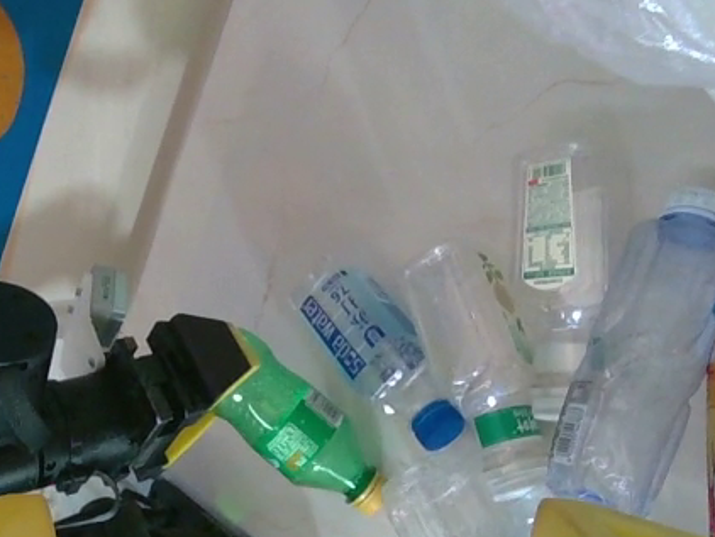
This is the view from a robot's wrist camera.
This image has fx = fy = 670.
Work out how far the yellow cap at <368, 490> is from the camera's viewpoint.
A. 459 mm B. 801 mm
A. 459 mm
Work out how far the spot at pixel <11, 405> is from the camera's viewpoint.
A. 564 mm B. 290 mm
B. 290 mm
Work out how far the spot at pixel <478, 395> is from the camera's viewpoint.
A. 90 mm B. 859 mm C. 190 mm D. 404 mm
D. 404 mm
Work out how far the spot at pixel <177, 282> is from the camera's viewpoint.
A. 1474 mm B. 321 mm C. 3160 mm D. 688 mm
D. 688 mm
Work out how far the spot at pixel <258, 402> is from the camera's viewpoint.
A. 643 mm B. 420 mm
B. 420 mm
Work out how far the spot at pixel <263, 383> is from the camera's viewpoint.
A. 422 mm B. 768 mm
A. 422 mm
What's the z-distance of the spot at pixel <627, 97> from the camera?
A. 229 mm B. 450 mm C. 321 mm D. 630 mm
B. 450 mm
